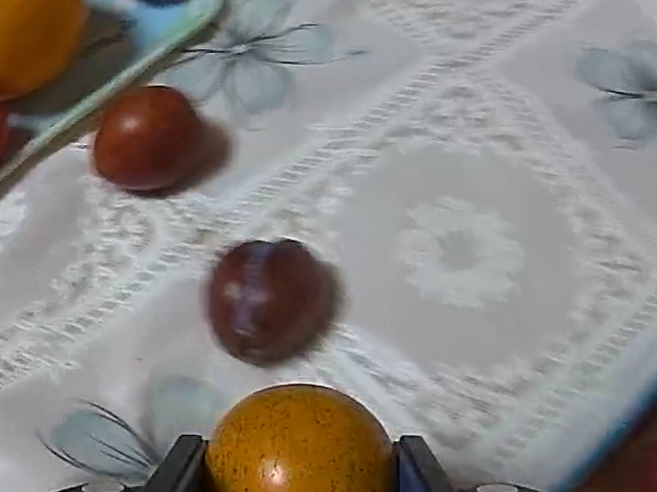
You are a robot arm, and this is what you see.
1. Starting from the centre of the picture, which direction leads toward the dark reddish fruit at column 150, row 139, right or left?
left
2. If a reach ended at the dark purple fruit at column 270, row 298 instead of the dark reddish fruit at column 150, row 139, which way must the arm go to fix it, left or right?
left
